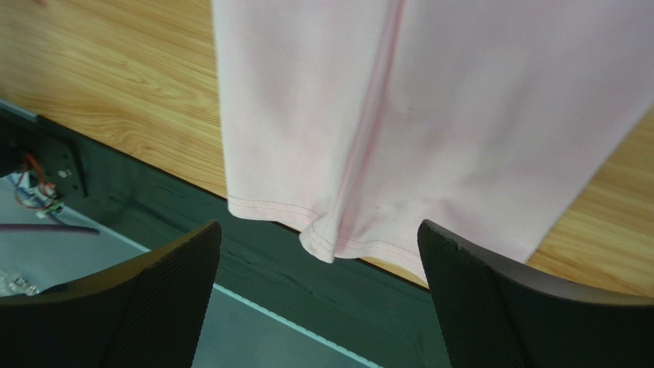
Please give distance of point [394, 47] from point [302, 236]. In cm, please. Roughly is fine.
16cm
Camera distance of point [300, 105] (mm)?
209mm
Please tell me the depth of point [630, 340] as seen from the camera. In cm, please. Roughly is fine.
5cm
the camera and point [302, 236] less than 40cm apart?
yes
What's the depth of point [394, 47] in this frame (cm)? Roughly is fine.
17cm
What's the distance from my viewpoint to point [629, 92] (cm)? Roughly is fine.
14cm
